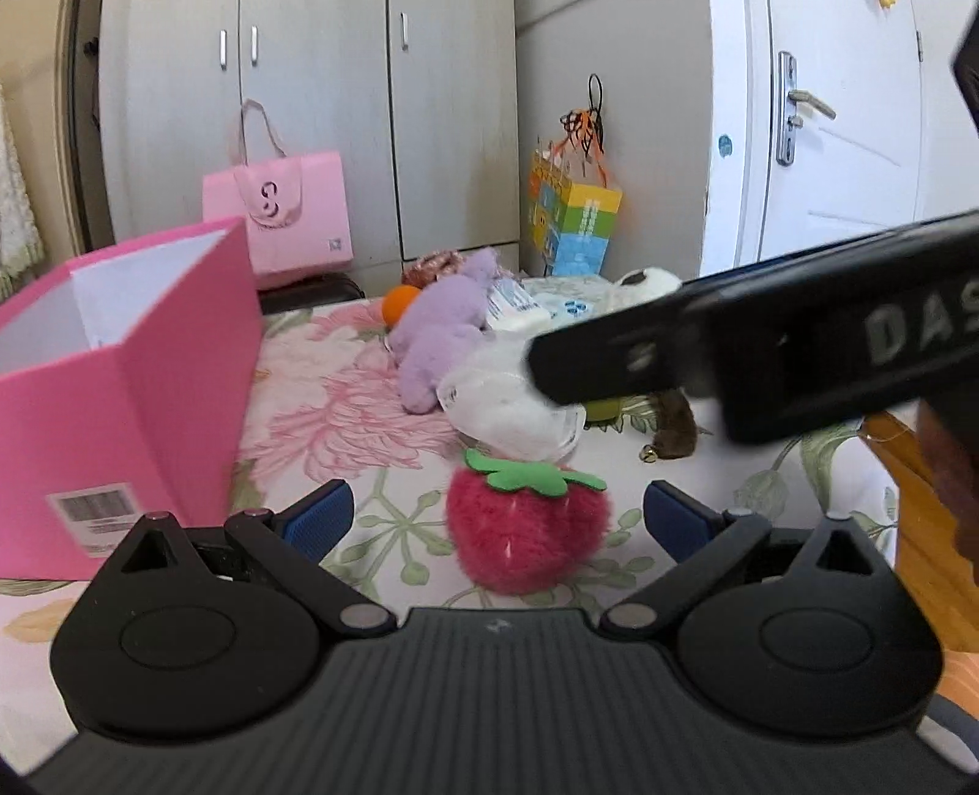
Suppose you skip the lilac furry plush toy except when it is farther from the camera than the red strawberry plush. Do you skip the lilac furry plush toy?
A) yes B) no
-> B
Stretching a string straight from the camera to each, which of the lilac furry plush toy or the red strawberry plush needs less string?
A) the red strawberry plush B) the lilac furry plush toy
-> A
